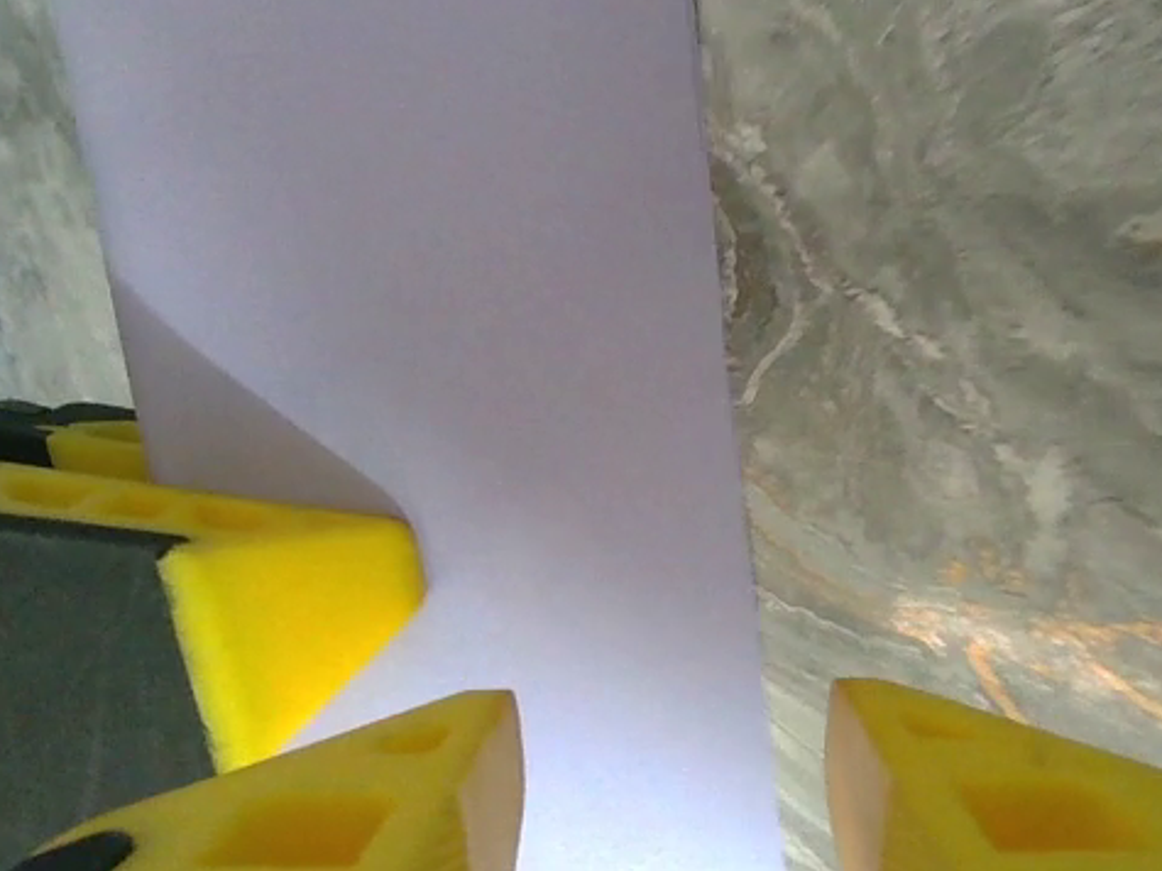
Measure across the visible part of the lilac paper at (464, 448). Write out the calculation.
Real size ≈ 8.8 cm
Opposite edges: (167, 480), (729, 421)
Size in the image = sqrt((729 - 167)^2 + (480 - 421)^2) = 565 px
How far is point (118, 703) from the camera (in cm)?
12.2
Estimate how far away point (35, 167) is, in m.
0.443
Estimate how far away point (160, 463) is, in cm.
14.8
